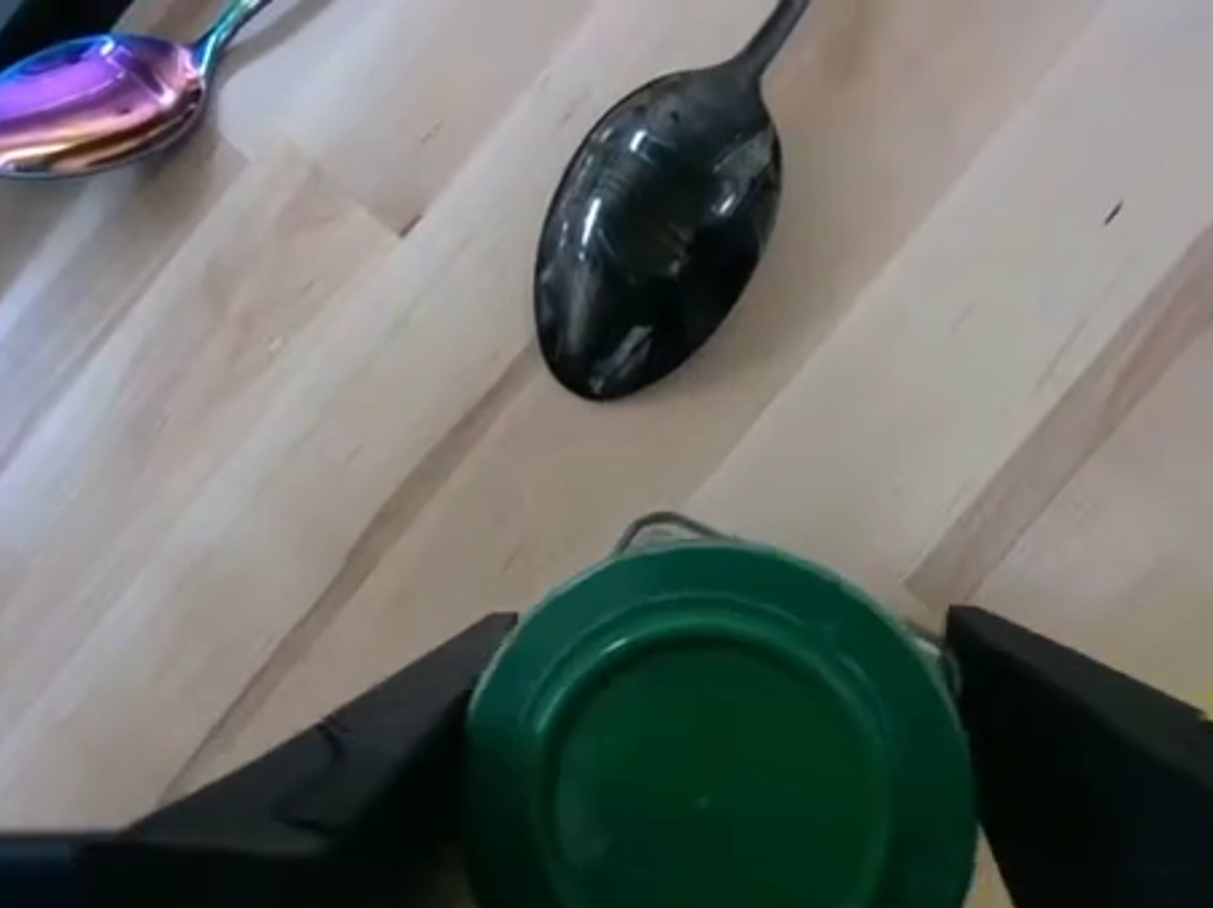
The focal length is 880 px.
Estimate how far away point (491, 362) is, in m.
0.19
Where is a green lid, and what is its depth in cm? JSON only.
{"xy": [712, 769], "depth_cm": 7.3}
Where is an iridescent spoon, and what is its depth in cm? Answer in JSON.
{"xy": [82, 101], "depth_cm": 19.2}
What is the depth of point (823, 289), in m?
0.18
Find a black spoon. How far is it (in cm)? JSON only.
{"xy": [653, 230], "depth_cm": 17.1}
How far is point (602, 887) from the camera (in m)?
0.07
